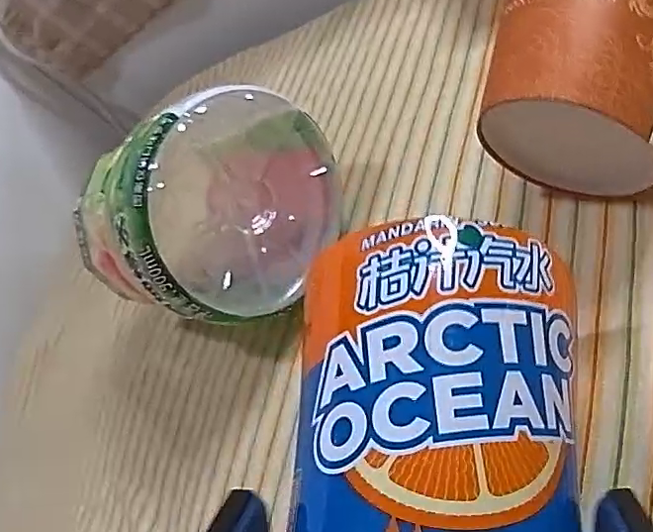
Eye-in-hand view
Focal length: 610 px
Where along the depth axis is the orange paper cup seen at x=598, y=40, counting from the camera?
0.131 metres

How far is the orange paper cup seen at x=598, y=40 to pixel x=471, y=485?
0.109 metres

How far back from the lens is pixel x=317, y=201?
0.226 metres

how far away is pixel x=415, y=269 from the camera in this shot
0.115 metres

